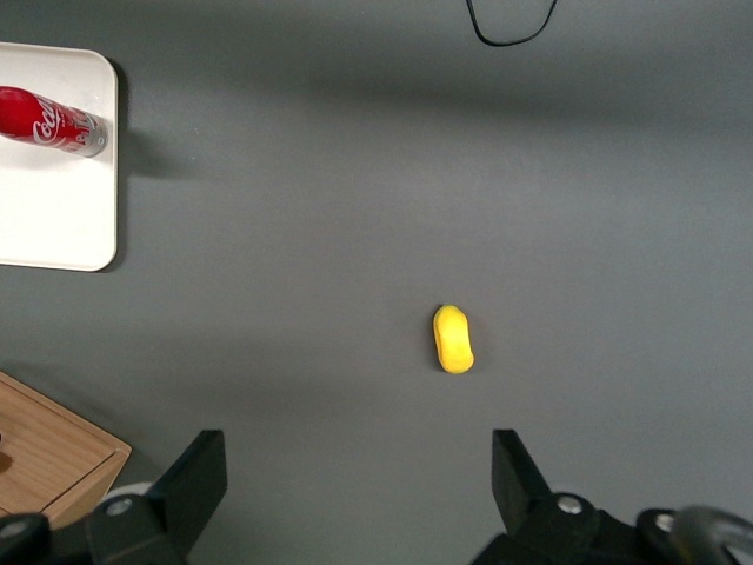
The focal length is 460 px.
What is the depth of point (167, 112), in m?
0.56
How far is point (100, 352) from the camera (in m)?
0.60
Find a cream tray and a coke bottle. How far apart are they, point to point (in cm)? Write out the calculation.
Cream tray: pixel (53, 218), depth ≈ 57.2 cm
Coke bottle: pixel (53, 121), depth ≈ 47.5 cm
Difference across the image ≈ 11.3 cm
Depth difference = 57.2 − 47.5 = 9.7 cm
Distance = √(difference across the image² + depth difference²) = √(11.3² + 9.7²) = 14.9 cm
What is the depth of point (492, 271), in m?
0.59
